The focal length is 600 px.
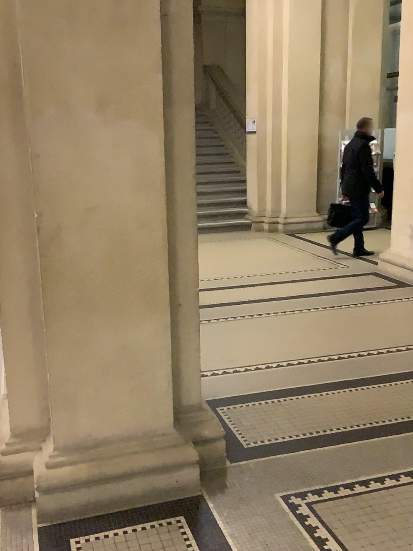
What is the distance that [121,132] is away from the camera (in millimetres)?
2430

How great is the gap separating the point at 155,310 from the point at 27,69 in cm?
111

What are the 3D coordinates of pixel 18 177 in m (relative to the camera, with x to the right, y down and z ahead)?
(-0.75, -0.39, 2.38)

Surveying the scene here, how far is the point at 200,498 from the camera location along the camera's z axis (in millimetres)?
2710

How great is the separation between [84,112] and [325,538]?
6.33ft

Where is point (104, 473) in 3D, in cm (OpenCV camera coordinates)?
(-44, 85, 262)

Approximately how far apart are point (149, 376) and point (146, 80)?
4.18 feet

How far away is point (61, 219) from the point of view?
242 cm

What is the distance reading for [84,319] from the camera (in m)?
2.53

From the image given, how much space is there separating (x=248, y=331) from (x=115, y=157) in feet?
8.93

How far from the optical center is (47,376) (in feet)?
8.62

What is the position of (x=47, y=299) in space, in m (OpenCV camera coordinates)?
(-0.66, 0.10, 2.51)

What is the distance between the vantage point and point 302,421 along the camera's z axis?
3401 mm

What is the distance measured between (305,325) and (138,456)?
2.63m

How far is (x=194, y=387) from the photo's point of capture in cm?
294

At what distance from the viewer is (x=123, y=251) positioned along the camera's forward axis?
2.53 m

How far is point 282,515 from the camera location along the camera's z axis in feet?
8.44

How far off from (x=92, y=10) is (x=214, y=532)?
83.1 inches
